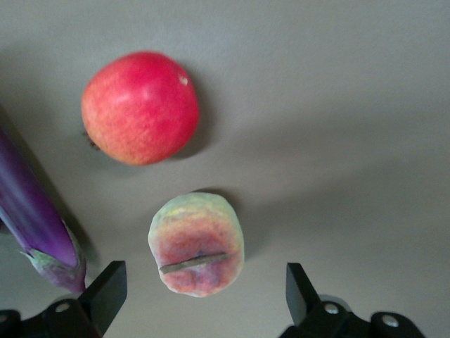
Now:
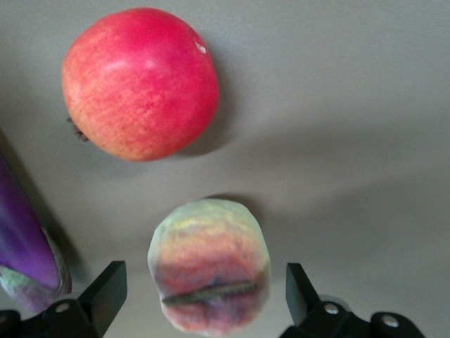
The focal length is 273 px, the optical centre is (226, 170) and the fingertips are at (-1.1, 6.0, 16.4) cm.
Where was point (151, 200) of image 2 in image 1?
[149, 194]
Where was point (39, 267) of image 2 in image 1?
[61, 250]
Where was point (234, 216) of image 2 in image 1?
[213, 205]
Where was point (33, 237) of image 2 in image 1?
[55, 227]
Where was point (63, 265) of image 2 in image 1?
[79, 248]
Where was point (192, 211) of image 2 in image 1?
[181, 202]
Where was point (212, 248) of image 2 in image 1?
[196, 229]
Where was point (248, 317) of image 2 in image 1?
[225, 280]
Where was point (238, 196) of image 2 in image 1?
[219, 189]
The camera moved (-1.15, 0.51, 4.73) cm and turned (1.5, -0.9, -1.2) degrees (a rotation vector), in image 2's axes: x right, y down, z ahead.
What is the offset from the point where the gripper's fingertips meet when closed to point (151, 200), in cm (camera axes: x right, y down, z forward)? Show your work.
In image 1: (149, 194)
Lens distortion: small
With the camera's turn undone = (149, 194) rotated by (-1.5, 0.9, 1.2) degrees = (153, 200)
Parallax in x = 153 - 151 = 2 px, too small to triangulate
Estimated depth ≈ 20.0 cm
Right of the camera = (x - centre x) * depth / focal length = (151 - 226) * 20.0 / 273 = -5.5 cm
Down from the camera = (y - centre y) * depth / focal length = (200 - 170) * 20.0 / 273 = 2.2 cm
Offset = (right, down, depth) - fingertips = (-5.5, 2.2, 20.0) - (-1.1, 6.0, 16.4) = (-4.4, -3.8, 3.6) cm
Would closing now pinch that exact spot? no
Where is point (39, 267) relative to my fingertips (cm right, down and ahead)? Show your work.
In image 1: (61, 250)
Lens distortion: small
With the camera's turn undone = (61, 250) rotated by (-1.5, 0.9, 1.2) degrees = (64, 254)
Parallax in x = 64 - 39 = 25 px
Pixels from centre = 64 - 226 = -162 px
Depth = (focal length * move right - pixels from centre * move ahead) / parallax = (273 * (-1.15) - (-162) * 4.73) / 25 = (-313.95 - (-766.26)) / 25 = 452.31 / 25 = 18.1 cm
Right of the camera ≈ -12.6 cm
Down from the camera ≈ 6.6 cm
Offset = (right, down, depth) - fingertips = (-12.6, 6.6, 18.1) - (-1.1, 6.0, 16.4) = (-11.5, 0.6, 1.7) cm
Would closing now pinch that exact spot? no
